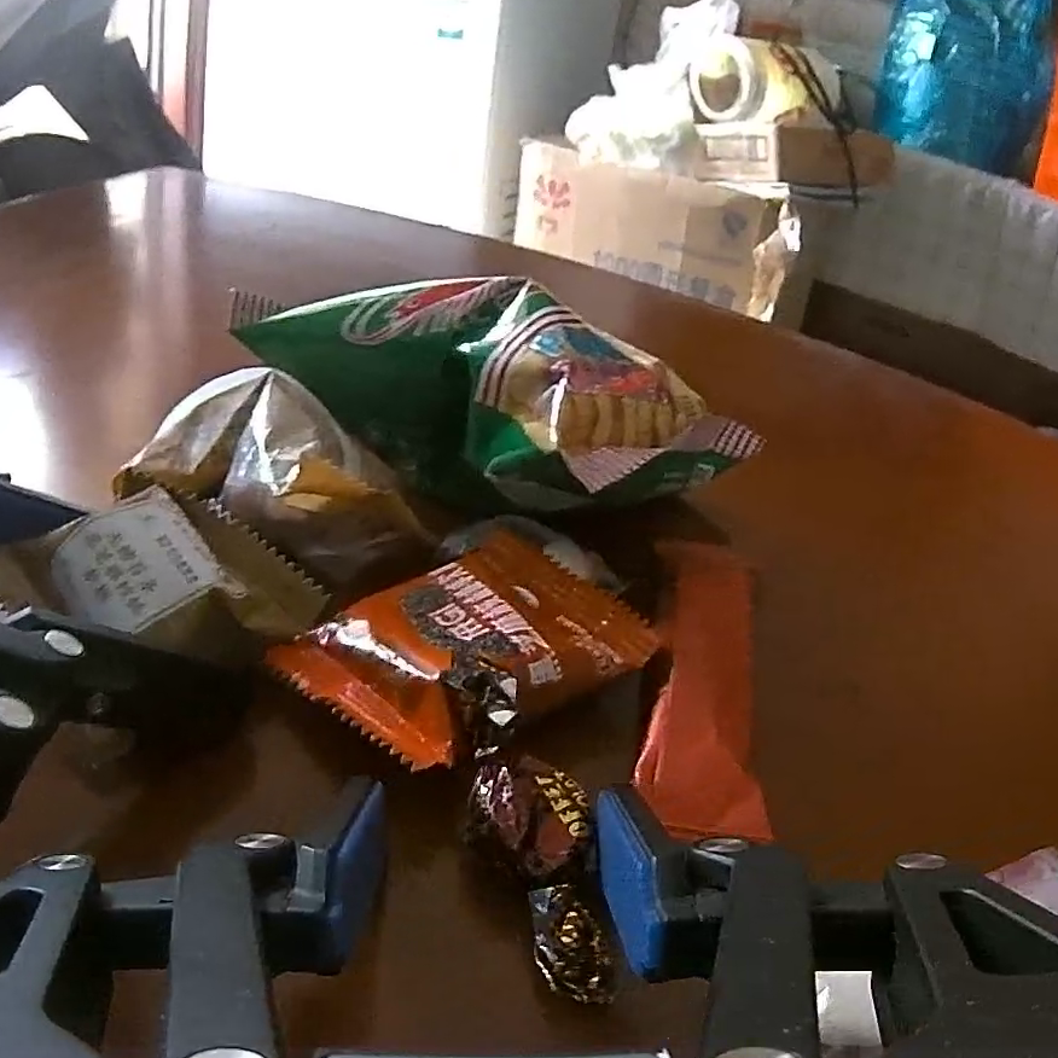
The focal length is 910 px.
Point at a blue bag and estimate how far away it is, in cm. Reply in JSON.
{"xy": [969, 47], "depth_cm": 127.3}
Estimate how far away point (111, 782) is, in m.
0.177
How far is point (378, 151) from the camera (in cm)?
179.0
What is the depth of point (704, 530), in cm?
28.0
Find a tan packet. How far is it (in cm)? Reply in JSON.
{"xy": [163, 571], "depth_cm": 18.6}
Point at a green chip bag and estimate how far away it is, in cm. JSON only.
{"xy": [486, 391], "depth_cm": 22.8}
